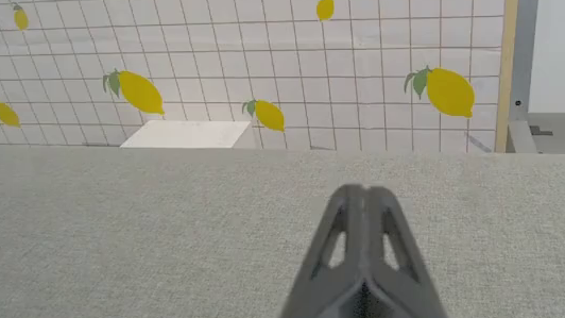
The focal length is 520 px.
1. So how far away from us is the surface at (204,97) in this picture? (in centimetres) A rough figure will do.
Roughly 104 centimetres.
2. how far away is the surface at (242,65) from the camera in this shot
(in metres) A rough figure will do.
I'd estimate 0.98 metres.
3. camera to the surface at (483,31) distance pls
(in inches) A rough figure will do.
The depth is 32 inches.
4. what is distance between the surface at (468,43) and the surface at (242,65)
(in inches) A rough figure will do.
About 16 inches.
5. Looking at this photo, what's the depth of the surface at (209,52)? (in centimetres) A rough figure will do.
98 centimetres.
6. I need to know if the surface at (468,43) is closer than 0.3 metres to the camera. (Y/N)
N.
